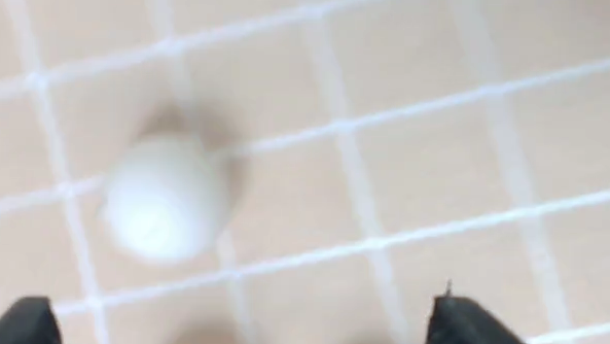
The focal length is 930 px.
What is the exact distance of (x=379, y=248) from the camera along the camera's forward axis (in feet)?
0.96

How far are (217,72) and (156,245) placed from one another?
0.06 m

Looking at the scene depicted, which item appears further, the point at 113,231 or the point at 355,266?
the point at 355,266

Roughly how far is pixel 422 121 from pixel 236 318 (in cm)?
8.5

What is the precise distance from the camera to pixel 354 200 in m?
0.29

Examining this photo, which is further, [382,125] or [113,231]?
[382,125]

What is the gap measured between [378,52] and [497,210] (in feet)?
0.20

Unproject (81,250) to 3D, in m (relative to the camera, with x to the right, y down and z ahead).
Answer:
(-0.072, 0.026, 0.298)

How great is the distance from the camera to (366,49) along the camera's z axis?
29.3 cm

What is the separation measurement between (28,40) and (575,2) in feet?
0.57

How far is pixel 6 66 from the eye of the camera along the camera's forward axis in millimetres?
299

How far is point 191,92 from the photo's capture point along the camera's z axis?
0.971 ft

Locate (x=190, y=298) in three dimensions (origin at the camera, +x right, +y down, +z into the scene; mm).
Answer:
(-36, 40, 296)

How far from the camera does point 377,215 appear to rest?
293mm

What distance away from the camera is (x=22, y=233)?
0.30 meters

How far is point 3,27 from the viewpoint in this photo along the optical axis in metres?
0.30

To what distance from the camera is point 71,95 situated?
0.30 meters

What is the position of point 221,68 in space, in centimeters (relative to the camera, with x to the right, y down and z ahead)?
(-2.7, -3.3, 29.5)

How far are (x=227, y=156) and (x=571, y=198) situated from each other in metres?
0.11

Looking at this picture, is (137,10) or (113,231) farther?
(137,10)

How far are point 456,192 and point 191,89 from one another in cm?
8.9
